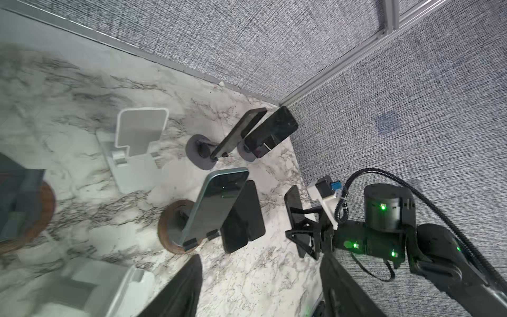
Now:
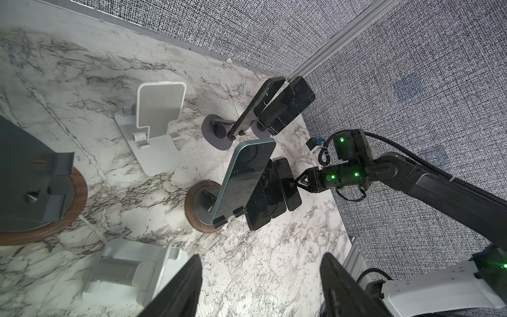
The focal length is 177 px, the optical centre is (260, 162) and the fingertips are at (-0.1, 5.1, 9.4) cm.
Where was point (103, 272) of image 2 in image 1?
[57, 294]
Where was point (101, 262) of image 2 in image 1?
[57, 283]
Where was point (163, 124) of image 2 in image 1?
[143, 144]
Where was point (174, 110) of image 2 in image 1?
[155, 132]
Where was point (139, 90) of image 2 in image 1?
[120, 113]
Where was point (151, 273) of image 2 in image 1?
[107, 298]
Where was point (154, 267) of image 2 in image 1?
[111, 291]
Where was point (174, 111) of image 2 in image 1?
[155, 133]
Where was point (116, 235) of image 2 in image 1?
[79, 253]
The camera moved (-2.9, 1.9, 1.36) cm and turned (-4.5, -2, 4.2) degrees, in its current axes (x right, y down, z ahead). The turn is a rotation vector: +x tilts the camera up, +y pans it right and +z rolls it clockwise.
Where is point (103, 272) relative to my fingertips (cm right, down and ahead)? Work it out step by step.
In image 1: (57, 294)
Lens distortion: small, but non-square pixels can throw off triangulation
Depth by eye ≈ 19.6 cm
Right of the camera ≈ -17.5 cm
Down from the camera ≈ 11.3 cm
From the fingertips = (right, down, depth) - fingertips = (-17.5, 11.3, 19.6) - (-0.1, 5.1, 9.4) = (-17.4, 6.2, 10.2) cm
Between the fingers? no
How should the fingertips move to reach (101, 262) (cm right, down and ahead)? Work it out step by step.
In image 1: (57, 283)
Lens distortion: small
Without the rotation = (57, 283) rotated by (4.5, 2, -4.2) degrees = (88, 273)
Disparity in x = 88 - 101 = -13 px
Pixels from centre = 88 - 260 = -172 px
Depth = (focal length × move right - pixels from centre × move ahead) / disparity = (177 × (-2.9) - (-172) × 1.36) / (-13) = (-513.3 - (-233.92)) / (-13) = -279.38 / (-13) = 21.5 cm
Right of the camera ≈ -19.5 cm
Down from the camera ≈ 11.3 cm
From the fingertips = (right, down, depth) - fingertips = (-19.5, 11.3, 21.5) - (-0.1, 5.1, 9.4) = (-19.4, 6.2, 12.1) cm
Between the fingers? no
